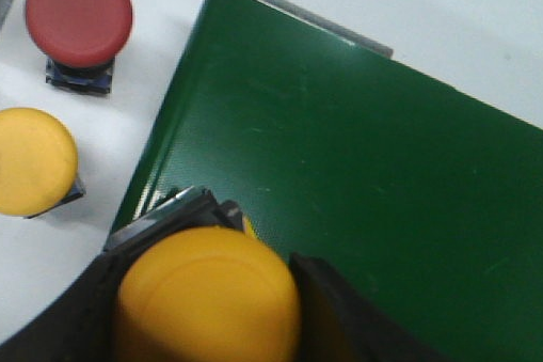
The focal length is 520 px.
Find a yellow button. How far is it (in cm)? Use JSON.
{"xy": [21, 153], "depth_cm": 18.3}
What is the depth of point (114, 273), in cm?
11.0
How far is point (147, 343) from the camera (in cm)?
10.2
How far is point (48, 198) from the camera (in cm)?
18.4
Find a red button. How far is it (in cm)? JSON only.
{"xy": [78, 8], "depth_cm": 18.9}
